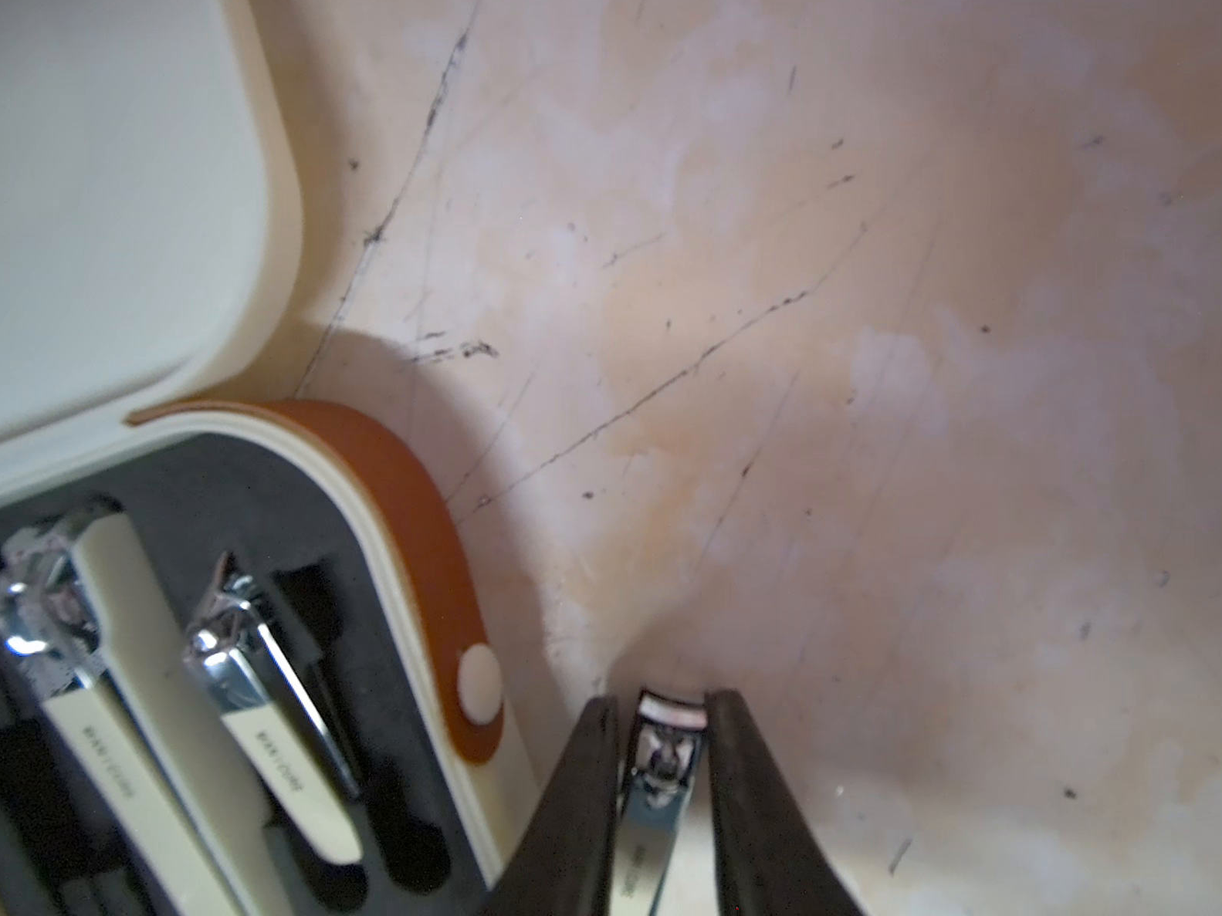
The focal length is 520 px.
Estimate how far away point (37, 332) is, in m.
0.093
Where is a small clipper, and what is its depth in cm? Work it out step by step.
Position in the image: (243, 670)
Edge pixels: (205, 593), (344, 864)
Size in pixels = √((344 − 205)² + (864 − 593)²) = 305 px
Real size ≈ 5.2 cm
Distance from the camera = focal length × real size / size in pixels = 520 × 5.2 / 305 = 8.9 cm
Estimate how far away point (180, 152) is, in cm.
8.9
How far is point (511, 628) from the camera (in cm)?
10.0
